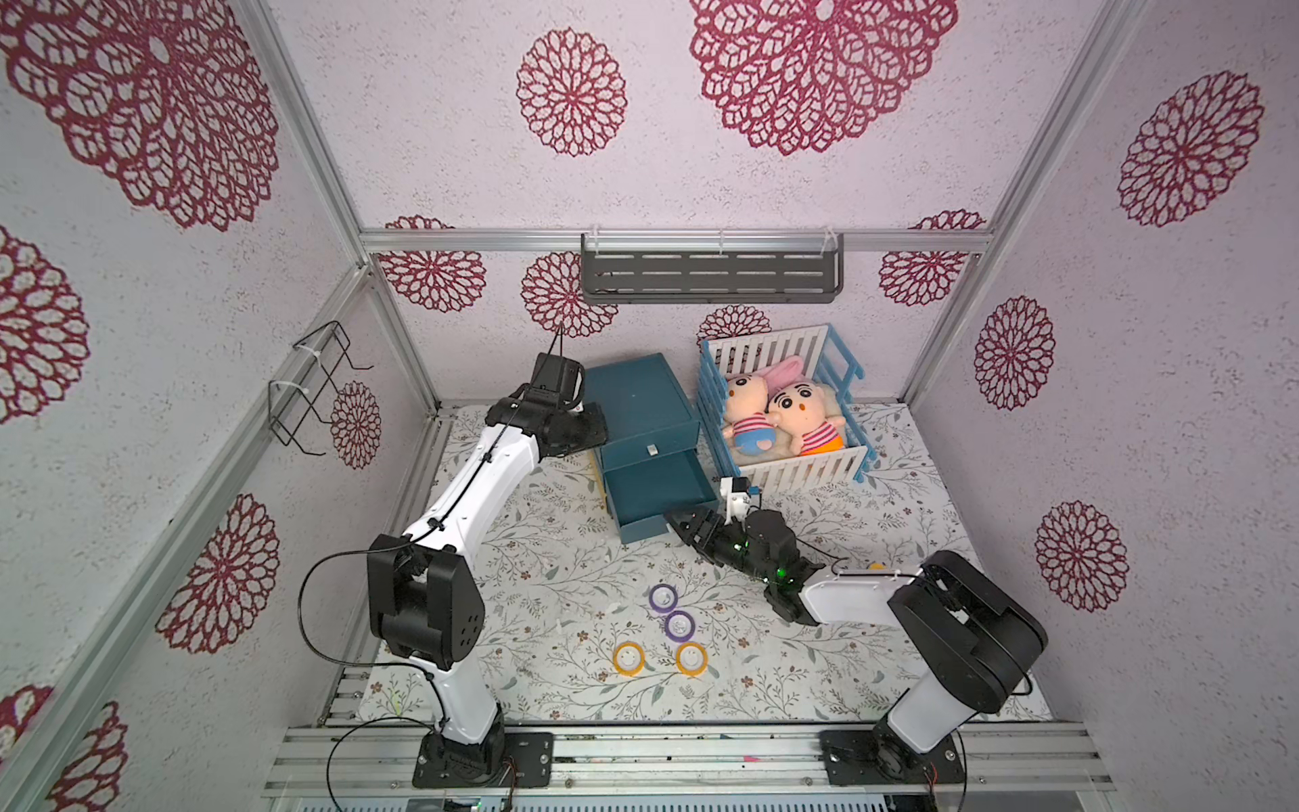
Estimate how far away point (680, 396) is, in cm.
94.1
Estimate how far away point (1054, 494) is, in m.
0.843
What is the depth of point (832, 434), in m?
1.039
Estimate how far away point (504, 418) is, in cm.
61.1
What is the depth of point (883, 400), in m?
1.276
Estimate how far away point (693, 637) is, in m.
0.877
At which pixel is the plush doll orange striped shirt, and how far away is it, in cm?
(800, 409), 102.0 cm
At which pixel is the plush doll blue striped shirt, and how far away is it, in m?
(756, 436), 1.038 m
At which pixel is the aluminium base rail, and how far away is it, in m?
(758, 758), 0.768 m
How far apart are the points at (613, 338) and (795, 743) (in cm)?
86.0
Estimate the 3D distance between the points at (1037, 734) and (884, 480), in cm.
49.9
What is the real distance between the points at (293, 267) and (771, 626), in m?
0.986
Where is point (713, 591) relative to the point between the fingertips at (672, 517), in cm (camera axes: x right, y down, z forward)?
7.8, 14.3, 5.4
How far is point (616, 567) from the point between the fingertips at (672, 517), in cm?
17.3
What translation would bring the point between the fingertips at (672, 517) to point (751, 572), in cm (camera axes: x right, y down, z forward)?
11.2, 6.6, -11.6
